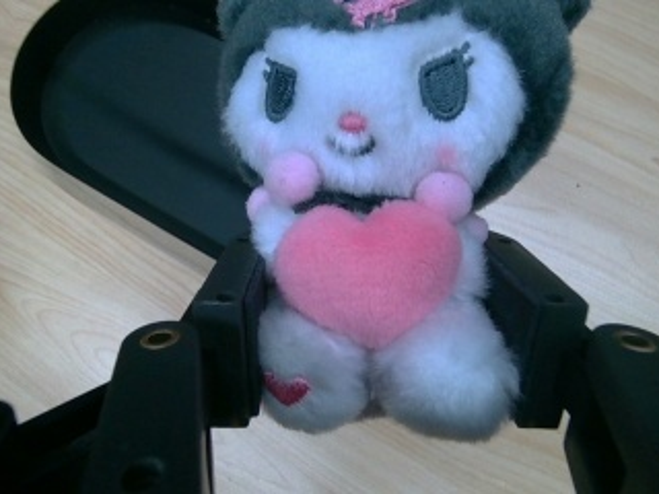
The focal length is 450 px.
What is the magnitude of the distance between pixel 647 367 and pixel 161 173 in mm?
309

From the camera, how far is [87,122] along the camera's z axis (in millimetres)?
330

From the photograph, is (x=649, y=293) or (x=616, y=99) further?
(x=616, y=99)

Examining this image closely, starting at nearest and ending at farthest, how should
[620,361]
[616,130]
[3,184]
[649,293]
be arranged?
[620,361] → [649,293] → [616,130] → [3,184]

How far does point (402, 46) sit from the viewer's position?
0.07 metres

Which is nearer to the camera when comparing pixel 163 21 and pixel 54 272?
pixel 54 272

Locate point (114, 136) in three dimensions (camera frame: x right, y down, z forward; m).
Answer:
(-0.156, -0.080, 0.325)

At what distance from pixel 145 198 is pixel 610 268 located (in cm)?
30.9

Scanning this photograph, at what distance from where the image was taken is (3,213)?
1.060 ft

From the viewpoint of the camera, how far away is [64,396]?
0.29 meters

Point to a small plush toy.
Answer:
[375,221]

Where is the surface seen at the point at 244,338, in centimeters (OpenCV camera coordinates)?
(-1.4, 1.5, 7.5)

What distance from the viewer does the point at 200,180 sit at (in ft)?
1.02

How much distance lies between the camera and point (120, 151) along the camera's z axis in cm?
32.2

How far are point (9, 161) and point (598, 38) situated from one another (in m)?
0.43

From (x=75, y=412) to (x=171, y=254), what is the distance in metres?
0.25

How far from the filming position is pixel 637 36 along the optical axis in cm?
30.6

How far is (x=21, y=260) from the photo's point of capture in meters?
0.31
